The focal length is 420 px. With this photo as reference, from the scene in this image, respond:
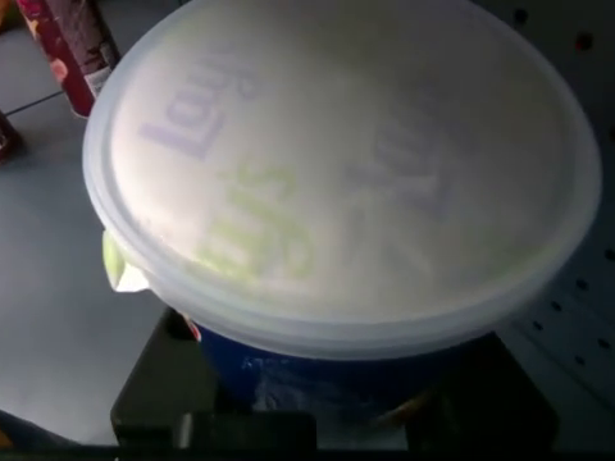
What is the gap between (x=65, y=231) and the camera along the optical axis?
32.3 cm

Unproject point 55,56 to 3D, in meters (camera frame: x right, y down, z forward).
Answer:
(-0.216, -0.149, 0.346)

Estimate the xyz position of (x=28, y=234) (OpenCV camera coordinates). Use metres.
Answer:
(-0.223, 0.004, 0.321)

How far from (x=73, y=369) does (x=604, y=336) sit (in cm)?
29.8

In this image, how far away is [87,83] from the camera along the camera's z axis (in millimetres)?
366

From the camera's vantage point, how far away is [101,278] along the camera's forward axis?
295 millimetres

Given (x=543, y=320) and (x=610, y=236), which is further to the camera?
(x=543, y=320)

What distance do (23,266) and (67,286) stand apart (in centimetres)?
4.3

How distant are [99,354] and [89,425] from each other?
0.043 meters

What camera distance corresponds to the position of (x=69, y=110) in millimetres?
416

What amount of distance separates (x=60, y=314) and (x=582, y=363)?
0.322 meters

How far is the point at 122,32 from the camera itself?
518 mm

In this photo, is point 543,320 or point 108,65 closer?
point 543,320

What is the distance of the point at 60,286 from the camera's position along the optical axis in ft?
0.957

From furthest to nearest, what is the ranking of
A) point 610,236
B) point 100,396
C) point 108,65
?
1. point 108,65
2. point 100,396
3. point 610,236

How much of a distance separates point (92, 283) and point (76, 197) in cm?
9.4

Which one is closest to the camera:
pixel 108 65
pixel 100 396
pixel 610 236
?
pixel 610 236

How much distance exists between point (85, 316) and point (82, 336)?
1.4 centimetres

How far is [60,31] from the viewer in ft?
1.079

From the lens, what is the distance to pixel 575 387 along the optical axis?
0.246 metres

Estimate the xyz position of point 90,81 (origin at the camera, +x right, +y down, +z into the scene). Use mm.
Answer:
(-196, -135, 366)

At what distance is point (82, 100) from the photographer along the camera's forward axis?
381 millimetres
